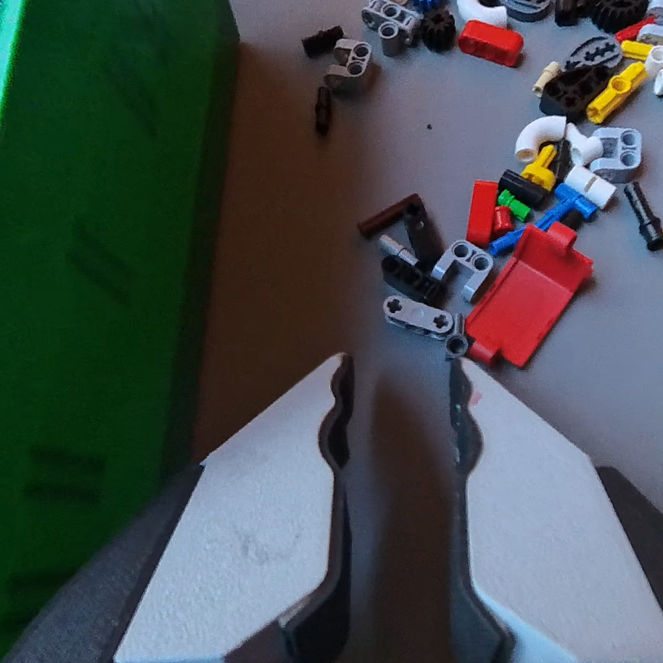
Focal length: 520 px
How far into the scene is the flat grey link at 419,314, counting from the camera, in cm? 17
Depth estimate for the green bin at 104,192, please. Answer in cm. 13
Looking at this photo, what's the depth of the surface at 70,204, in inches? 5
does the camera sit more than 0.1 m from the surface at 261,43 Yes
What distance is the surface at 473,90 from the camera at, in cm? 21
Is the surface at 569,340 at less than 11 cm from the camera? No
